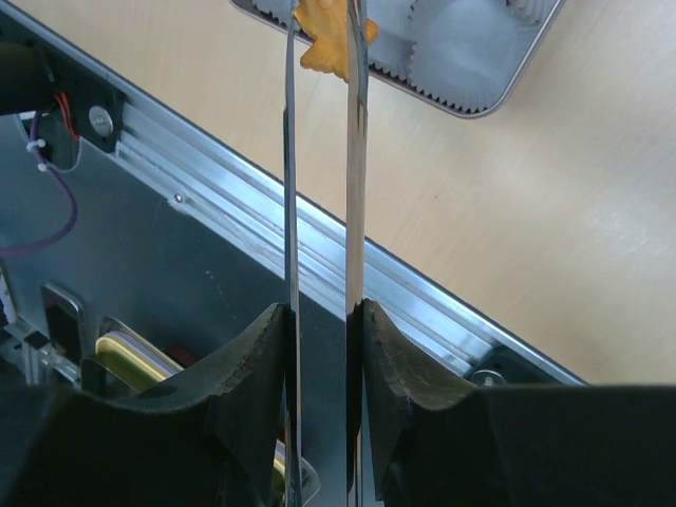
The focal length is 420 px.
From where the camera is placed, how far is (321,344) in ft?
1.409

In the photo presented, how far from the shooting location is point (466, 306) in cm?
34.0

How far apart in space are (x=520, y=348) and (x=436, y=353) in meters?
0.070

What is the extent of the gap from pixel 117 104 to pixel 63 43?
0.078 metres

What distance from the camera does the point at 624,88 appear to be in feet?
0.763

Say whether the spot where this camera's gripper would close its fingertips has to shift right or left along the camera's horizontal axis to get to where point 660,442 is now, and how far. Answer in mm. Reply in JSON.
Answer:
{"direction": "right", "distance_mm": 29}

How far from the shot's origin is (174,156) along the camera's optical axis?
399 mm

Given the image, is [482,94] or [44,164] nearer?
[482,94]

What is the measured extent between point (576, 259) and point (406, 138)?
0.145 metres

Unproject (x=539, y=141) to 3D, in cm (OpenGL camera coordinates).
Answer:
(12.7, 7.4, -26.3)

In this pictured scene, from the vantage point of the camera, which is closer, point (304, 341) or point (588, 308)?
point (588, 308)

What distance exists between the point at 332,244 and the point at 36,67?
331 millimetres

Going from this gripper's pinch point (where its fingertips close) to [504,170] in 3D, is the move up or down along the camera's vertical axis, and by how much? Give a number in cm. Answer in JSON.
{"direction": "up", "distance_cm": 7.7}

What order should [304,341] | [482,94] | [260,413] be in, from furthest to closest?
1. [304,341]
2. [482,94]
3. [260,413]

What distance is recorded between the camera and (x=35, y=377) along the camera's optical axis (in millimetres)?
744

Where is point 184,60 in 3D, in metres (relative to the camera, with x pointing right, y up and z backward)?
(-0.131, 0.165, -0.348)

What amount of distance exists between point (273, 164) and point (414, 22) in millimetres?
162

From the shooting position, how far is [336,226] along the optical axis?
35.7 cm

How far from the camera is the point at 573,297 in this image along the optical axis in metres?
0.299

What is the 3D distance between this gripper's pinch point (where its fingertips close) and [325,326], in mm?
272

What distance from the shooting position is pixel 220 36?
325 millimetres

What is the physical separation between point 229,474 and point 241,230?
0.352 metres

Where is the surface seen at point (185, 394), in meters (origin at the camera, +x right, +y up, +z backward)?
(-0.026, -0.023, -0.070)

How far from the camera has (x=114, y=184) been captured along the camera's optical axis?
1.490ft

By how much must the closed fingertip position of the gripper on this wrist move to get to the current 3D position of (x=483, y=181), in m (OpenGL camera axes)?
(0.105, 0.072, -0.140)

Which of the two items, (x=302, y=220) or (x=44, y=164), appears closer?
(x=302, y=220)

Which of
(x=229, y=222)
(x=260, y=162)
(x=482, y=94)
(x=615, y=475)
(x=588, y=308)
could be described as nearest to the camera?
(x=615, y=475)
